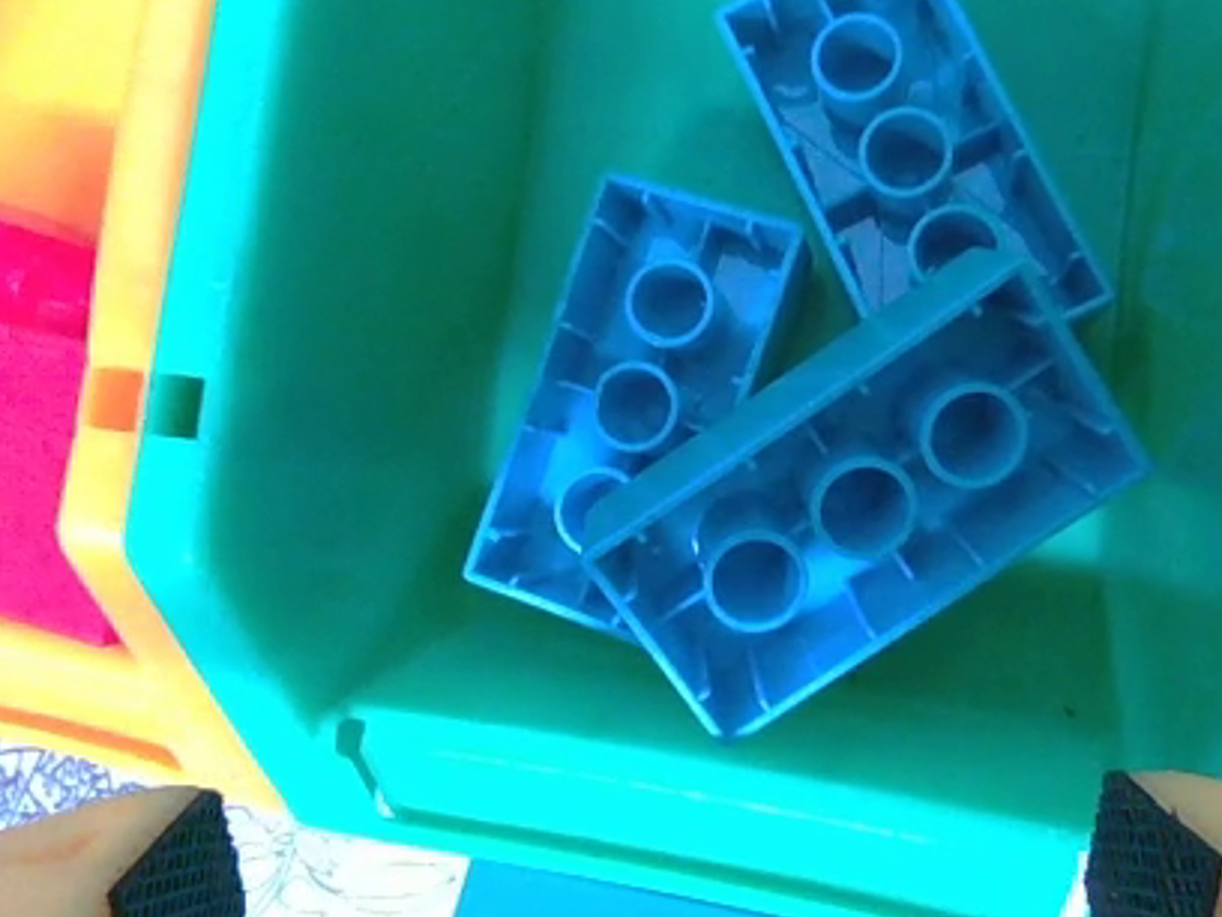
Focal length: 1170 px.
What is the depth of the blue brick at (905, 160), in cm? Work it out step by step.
True span ~ 3.0 cm
Edge pixels: (814, 209), (1010, 105)
Apparent span = sqrt((1010 - 814)**2 + (209 - 105)**2) = 222 px
Distance from the camera = focal length * true span / apparent span = 1170 * 3.0 / 222 = 15.8 cm
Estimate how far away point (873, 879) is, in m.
0.144
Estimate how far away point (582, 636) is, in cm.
17.5
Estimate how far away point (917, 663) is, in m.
0.170
